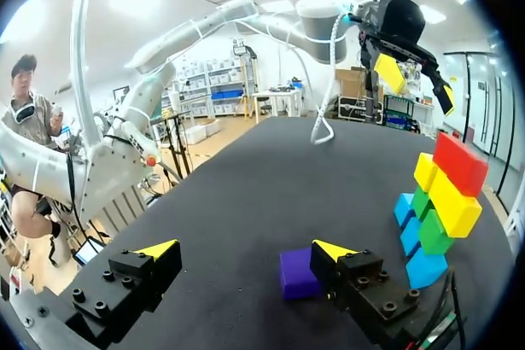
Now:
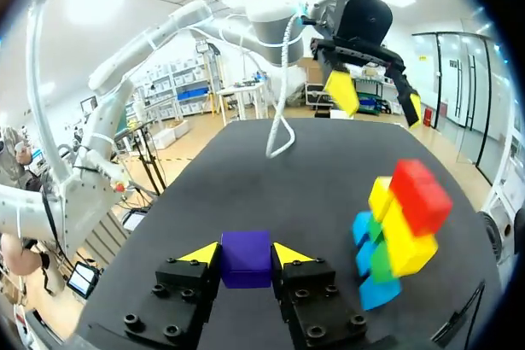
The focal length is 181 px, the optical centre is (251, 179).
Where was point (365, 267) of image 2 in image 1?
[412, 244]
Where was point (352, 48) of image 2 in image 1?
[394, 42]
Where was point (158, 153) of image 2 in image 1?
[188, 147]
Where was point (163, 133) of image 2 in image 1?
[195, 129]
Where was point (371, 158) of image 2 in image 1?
[406, 158]
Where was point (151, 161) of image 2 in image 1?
[181, 152]
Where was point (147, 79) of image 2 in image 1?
[182, 75]
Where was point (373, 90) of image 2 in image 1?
[404, 108]
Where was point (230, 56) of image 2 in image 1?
[267, 60]
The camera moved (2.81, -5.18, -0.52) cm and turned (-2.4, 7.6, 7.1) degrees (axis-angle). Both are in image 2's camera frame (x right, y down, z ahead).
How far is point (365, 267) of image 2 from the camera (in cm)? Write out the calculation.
Match in image 1: (412, 244)
Lens distortion: too large to triangulate
Depth by eye ≈ 14.5 cm
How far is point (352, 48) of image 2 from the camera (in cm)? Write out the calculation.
Match in image 1: (394, 42)
Lens distortion: too large to triangulate
Depth by eye ≈ 14.7 cm
